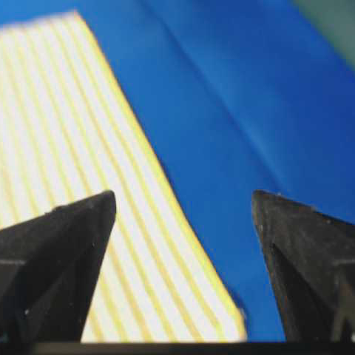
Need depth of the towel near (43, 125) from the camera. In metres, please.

around 0.42 m

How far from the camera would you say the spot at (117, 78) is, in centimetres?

around 45 cm

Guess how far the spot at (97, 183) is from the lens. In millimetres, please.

around 378 mm

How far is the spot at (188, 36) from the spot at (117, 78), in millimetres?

around 89 mm

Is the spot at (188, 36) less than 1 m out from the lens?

yes

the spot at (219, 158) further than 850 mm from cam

no

